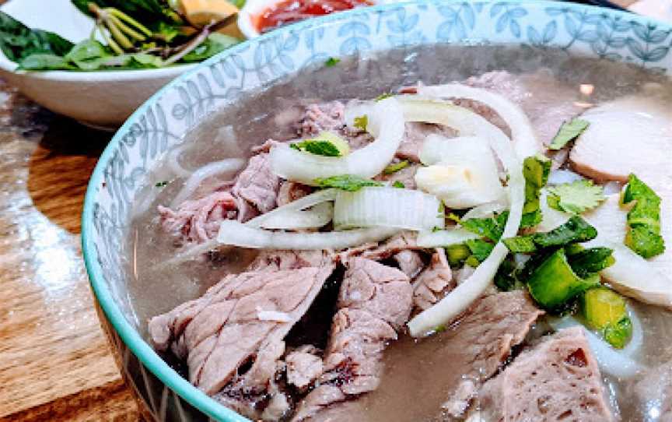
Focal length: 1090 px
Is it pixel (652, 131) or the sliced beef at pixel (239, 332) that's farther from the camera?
Looking at pixel (652, 131) and the sliced beef at pixel (239, 332), the one further back is pixel (652, 131).

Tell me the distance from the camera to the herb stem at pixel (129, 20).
Measured from the camera, the herb stem at pixel (129, 20) is 52 cm away.

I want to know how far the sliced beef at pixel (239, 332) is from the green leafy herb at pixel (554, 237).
The distance from the sliced beef at pixel (239, 332) to the green leafy herb at pixel (554, 237) is 9 cm.

